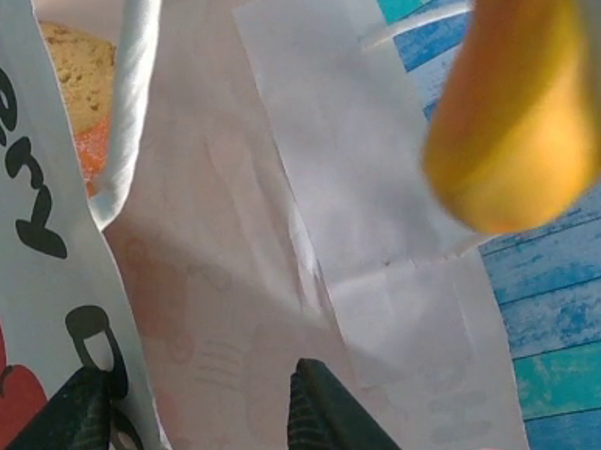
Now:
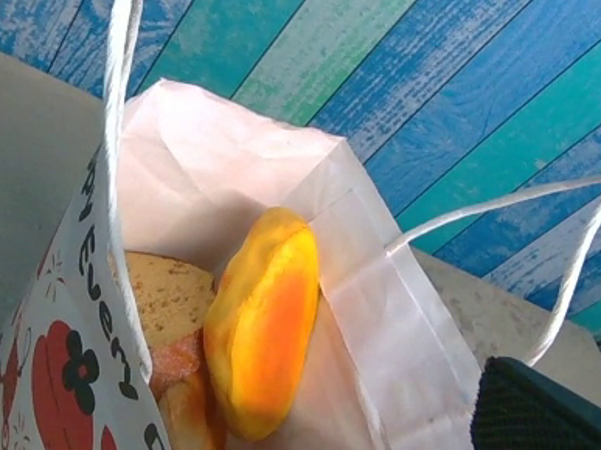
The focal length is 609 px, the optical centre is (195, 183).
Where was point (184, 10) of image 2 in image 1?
out of view
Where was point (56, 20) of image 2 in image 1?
out of view
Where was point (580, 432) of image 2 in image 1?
on the gripper
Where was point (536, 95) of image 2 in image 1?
out of view
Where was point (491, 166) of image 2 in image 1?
out of view
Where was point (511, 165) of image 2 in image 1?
out of view
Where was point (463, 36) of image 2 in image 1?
out of view
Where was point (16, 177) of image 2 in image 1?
out of view
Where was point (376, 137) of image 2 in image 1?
out of view
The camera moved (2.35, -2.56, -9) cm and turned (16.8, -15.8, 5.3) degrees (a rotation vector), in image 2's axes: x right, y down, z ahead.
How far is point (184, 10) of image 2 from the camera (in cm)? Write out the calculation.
In image 1: out of view, so can't triangulate
Depth by eye: about 61.3 cm
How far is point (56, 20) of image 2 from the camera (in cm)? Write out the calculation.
In image 1: out of view, so can't triangulate
Depth by eye: about 62.3 cm
